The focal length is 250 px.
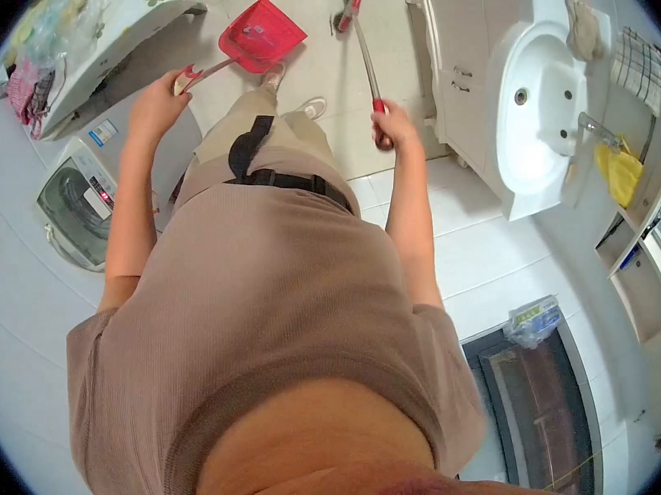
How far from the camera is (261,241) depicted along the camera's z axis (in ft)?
0.609

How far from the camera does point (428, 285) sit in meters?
0.359

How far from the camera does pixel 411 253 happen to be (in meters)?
0.376

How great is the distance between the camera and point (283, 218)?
0.207m

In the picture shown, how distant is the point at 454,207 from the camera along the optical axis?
1156 millimetres

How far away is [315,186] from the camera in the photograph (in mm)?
290

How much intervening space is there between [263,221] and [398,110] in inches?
14.50

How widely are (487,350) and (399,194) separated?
788mm

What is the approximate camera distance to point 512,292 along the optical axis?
949 millimetres

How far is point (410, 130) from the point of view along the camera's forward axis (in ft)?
1.294

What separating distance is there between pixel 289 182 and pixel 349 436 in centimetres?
25.8

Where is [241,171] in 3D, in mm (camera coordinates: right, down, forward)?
(-108, -92, 285)

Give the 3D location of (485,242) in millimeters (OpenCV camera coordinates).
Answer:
(694, -23, 983)

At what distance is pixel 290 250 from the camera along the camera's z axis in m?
0.189

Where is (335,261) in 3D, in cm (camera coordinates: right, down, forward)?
(0.4, 1.1, 20.4)
